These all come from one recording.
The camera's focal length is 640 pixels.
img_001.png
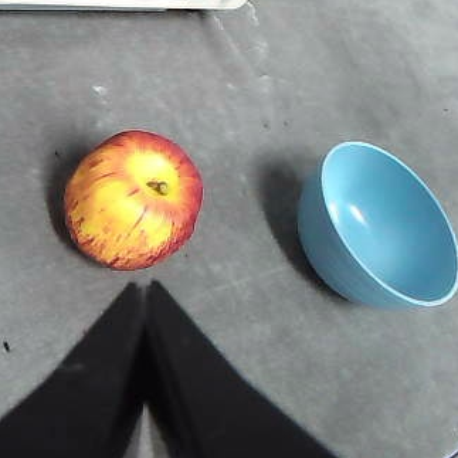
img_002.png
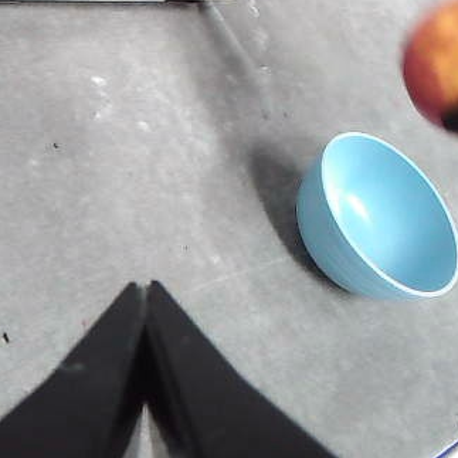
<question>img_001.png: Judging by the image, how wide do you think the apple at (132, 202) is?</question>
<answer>Around 7.9cm across.</answer>
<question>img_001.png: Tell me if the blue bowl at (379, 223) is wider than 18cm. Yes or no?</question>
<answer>no</answer>
